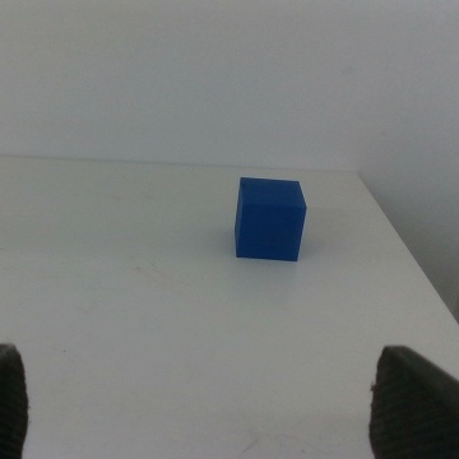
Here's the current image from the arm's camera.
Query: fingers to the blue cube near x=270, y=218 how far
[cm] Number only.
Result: 34.3
